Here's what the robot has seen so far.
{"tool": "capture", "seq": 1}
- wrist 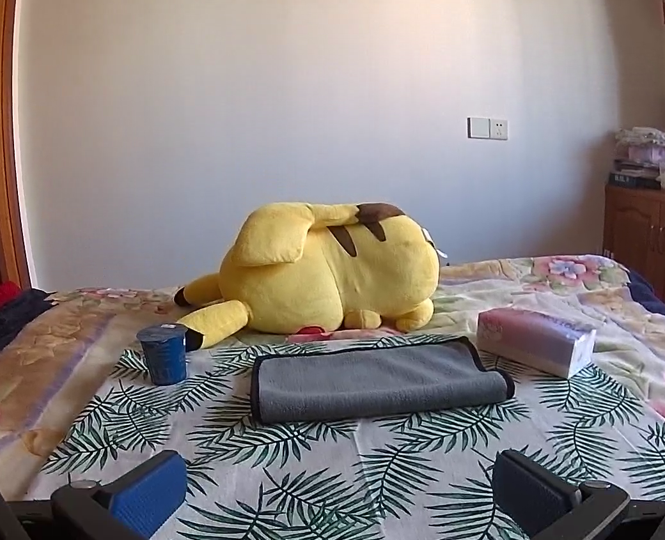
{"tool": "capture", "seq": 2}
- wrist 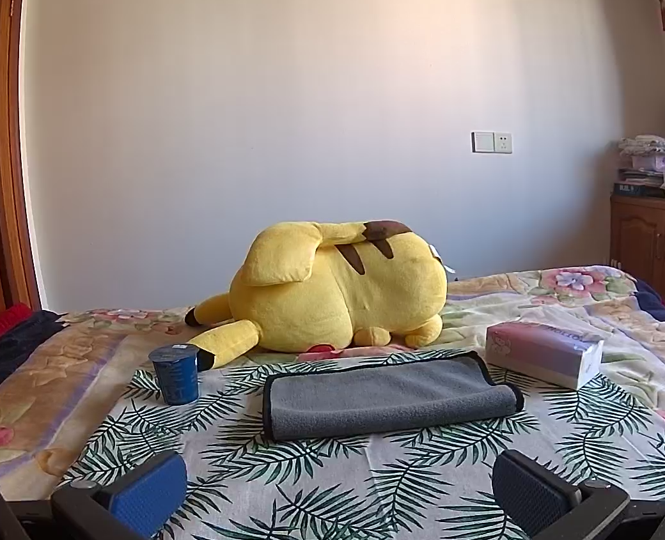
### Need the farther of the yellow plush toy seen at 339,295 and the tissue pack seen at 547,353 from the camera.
The yellow plush toy.

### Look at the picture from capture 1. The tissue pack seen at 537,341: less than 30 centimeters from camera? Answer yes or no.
No.

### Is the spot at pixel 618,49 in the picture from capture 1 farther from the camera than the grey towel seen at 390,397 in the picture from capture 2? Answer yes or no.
Yes.

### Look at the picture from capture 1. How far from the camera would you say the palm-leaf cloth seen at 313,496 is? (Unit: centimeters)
Approx. 35.0 centimeters.

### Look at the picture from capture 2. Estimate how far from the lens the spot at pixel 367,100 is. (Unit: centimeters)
Approx. 172.0 centimeters.

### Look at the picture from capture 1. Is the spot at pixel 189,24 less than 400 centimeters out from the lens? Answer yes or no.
Yes.

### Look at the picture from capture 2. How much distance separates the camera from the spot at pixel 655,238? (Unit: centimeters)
Approx. 151.6 centimeters.

